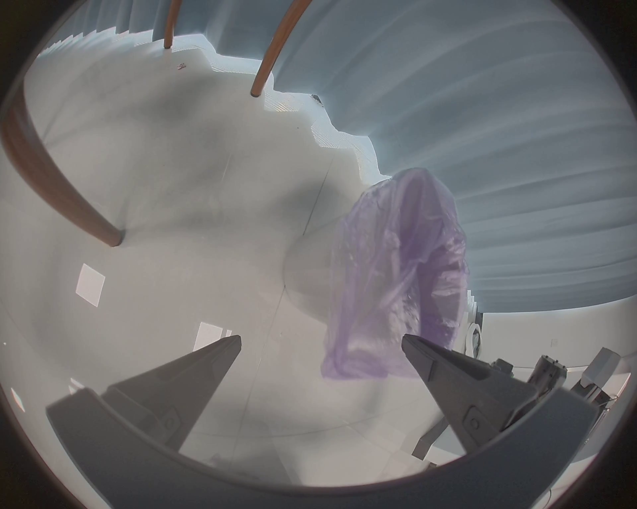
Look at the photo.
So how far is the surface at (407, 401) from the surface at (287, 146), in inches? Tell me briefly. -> The straight-line distance between the surface at (407, 401) and the surface at (287, 146) is 39.3 inches.
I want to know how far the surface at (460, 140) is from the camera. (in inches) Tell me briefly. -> The surface at (460, 140) sits 11.8 inches from the camera.
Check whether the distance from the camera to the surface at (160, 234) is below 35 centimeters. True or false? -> True
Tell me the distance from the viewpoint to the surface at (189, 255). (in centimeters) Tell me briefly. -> The z-distance from the camera to the surface at (189, 255) is 23.8 centimeters.
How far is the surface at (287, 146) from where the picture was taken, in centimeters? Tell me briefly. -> Along the camera's viewing axis, the surface at (287, 146) is 35.8 centimeters out.
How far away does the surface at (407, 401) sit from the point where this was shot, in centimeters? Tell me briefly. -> The depth of the surface at (407, 401) is 53.5 centimeters.
